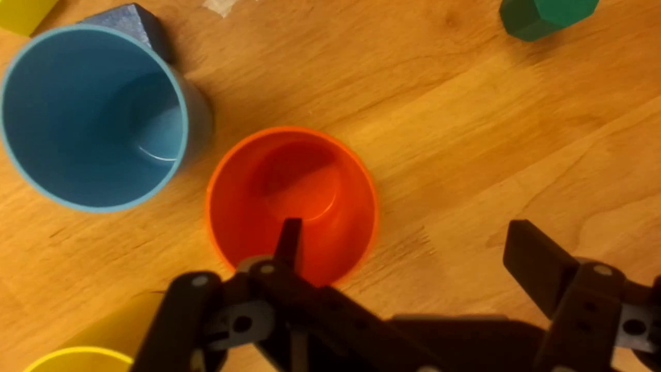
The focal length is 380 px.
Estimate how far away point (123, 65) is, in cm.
20.1
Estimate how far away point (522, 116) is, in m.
0.25
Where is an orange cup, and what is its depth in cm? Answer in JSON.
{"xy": [297, 191], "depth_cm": 24.9}
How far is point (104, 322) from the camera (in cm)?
21.0
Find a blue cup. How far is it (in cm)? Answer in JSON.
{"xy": [93, 119], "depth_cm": 21.0}
